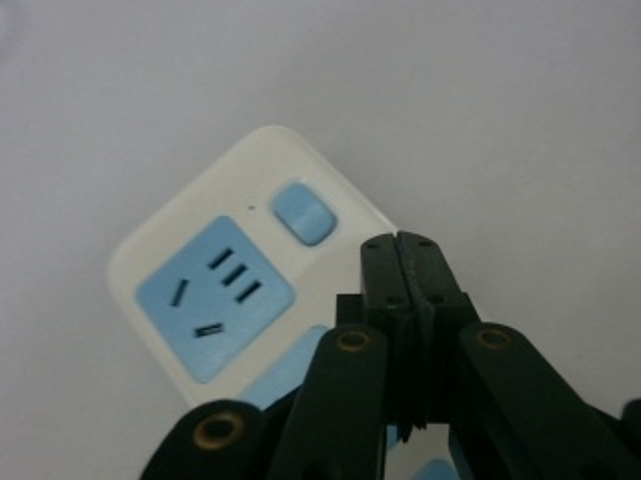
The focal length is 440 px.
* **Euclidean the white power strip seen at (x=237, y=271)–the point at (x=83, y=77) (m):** 0.130
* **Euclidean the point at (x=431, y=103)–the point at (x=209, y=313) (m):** 0.107
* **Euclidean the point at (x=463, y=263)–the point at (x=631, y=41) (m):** 0.107
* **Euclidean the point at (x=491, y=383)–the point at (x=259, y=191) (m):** 0.087
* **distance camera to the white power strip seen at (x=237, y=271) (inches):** 4.8
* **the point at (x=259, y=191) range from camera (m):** 0.127
